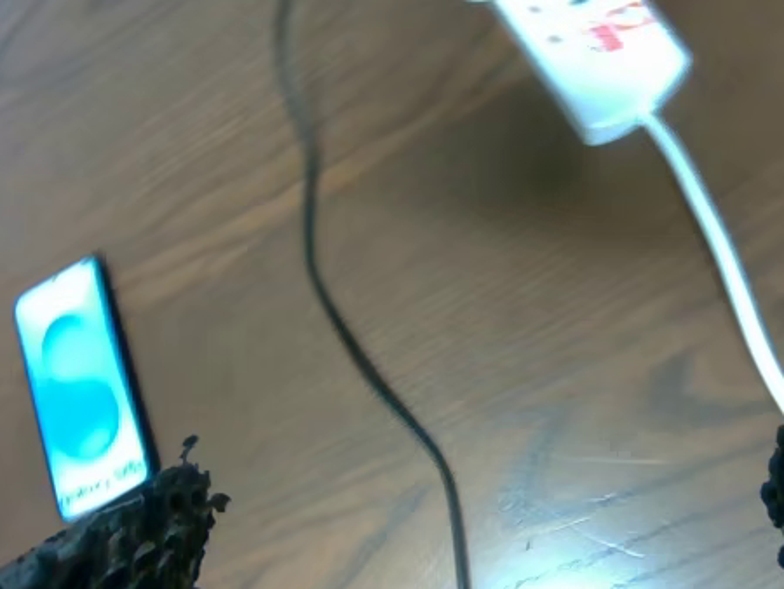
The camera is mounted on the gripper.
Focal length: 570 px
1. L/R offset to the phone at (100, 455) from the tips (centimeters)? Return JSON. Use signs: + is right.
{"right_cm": -22.9}
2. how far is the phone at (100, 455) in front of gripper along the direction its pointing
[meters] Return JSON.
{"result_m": 0.203}
